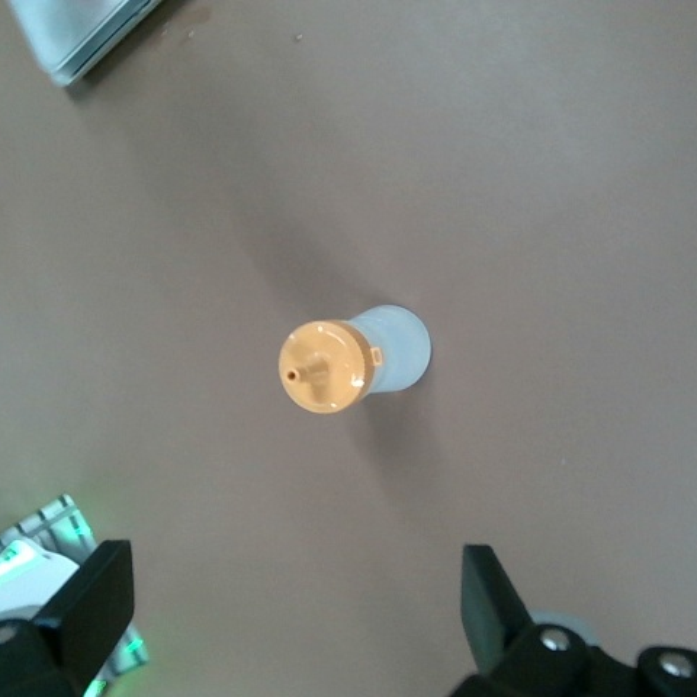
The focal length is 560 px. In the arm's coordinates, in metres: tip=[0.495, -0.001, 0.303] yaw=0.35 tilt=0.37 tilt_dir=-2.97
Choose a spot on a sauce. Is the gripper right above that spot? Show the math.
Sauce: at (350, 360)
Spot straight below the gripper: (457, 405)
Offset right in the picture ≈ -0.036 m
Offset up in the picture ≈ 0.046 m
Picture right, in the arm's axes = (cos(yaw), sin(yaw)) = (cos(0.35), sin(0.35)) = (0.939, 0.343)
Picture up, in the arm's axes = (-sin(yaw), cos(yaw)) = (-0.343, 0.939)
Move = offset right · picture right + offset up · picture up = -0.036 · (0.939, 0.343) + 0.046 · (-0.343, 0.939) = (-0.050, 0.031) m
New position = tip + move = (0.495, -0.001) + (-0.050, 0.031) = (0.445, 0.030) m
Distance to move = √((-0.050)² + 0.031²) = 0.059 m
Lined up (within 0.02 m)? 0.059 ≥ 0.02, so no
